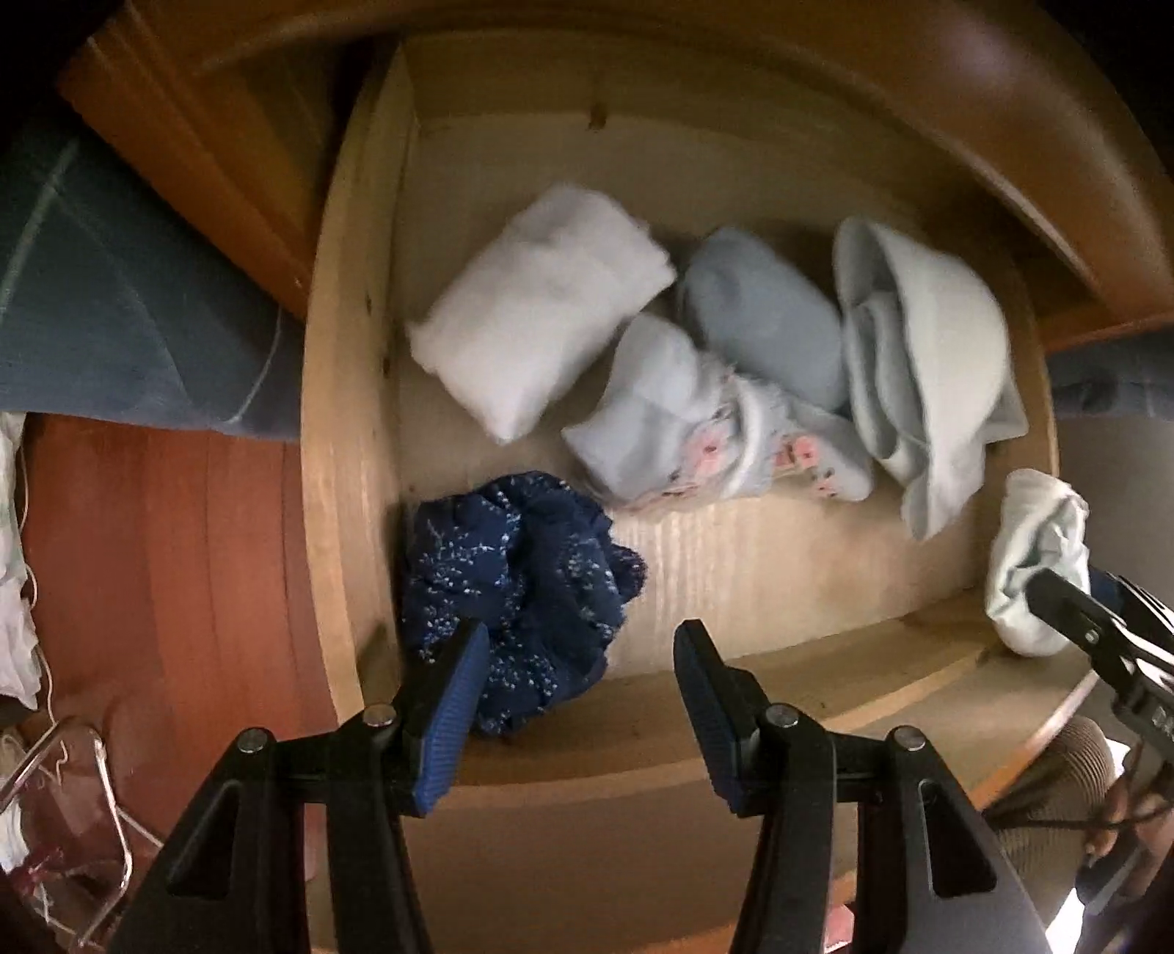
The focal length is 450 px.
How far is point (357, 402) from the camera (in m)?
0.122
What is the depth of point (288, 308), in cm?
14.9
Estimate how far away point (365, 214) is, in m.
0.117
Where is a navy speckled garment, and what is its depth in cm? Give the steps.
Pixel: (519, 555)
Endpoints: (435, 500), (595, 682)
Apparent size = sqrt((595 - 435)^2 + (682 - 500)^2) = 242 px
Actual size: about 8.0 cm
Depth = focal length * actual size / apparent size = 450 * 8.0 / 242 = 14.9 cm
